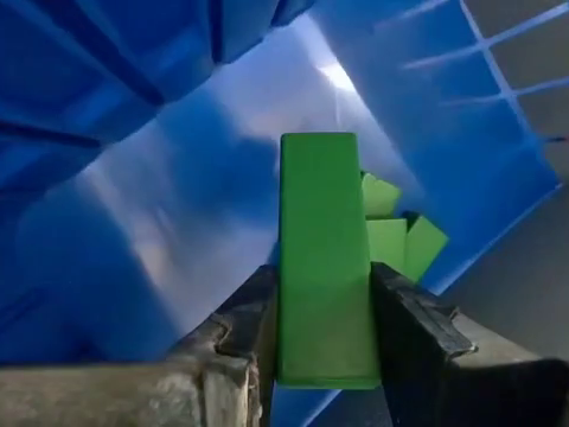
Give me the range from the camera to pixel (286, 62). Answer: around 0.195 m
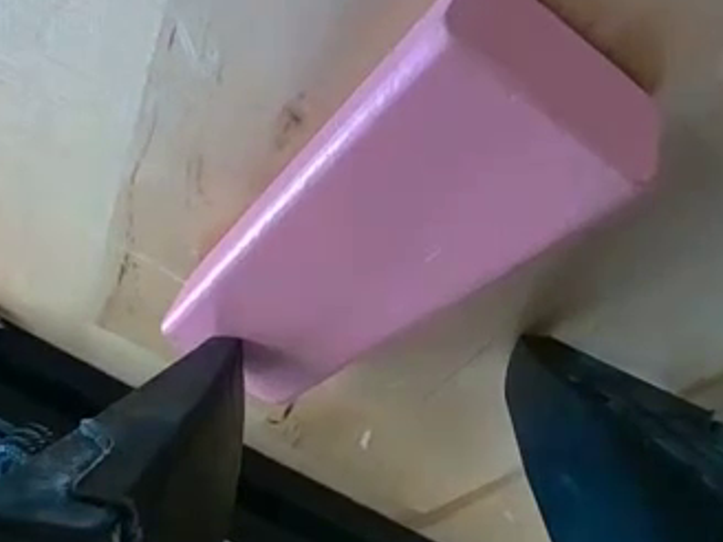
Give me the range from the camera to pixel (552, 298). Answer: around 0.098 m
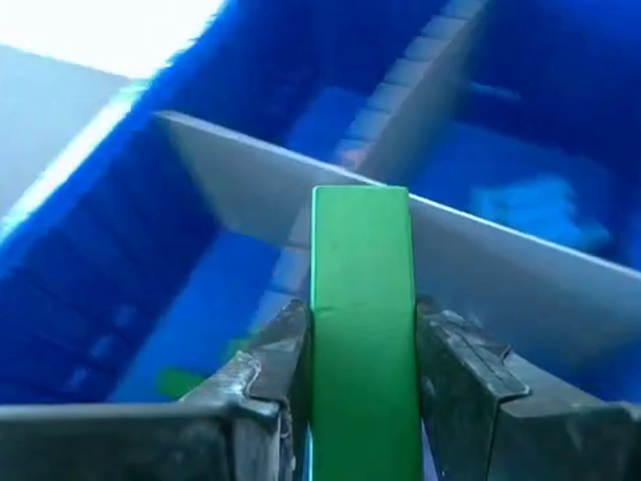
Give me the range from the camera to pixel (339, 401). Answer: around 0.104 m
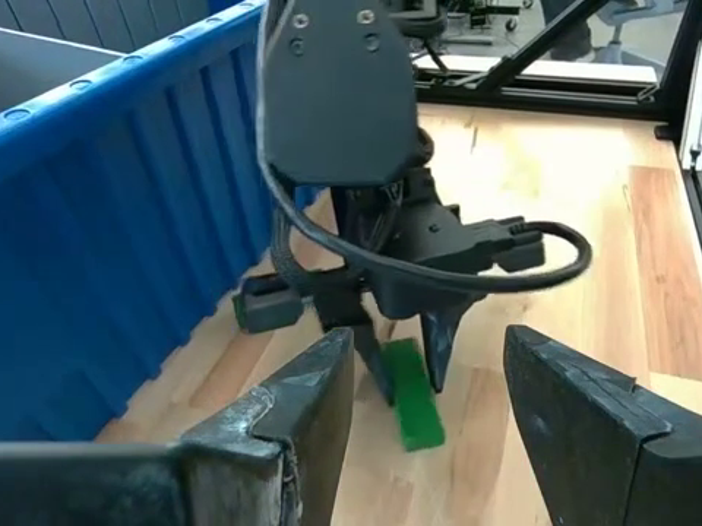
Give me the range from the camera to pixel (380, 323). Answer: around 0.359 m
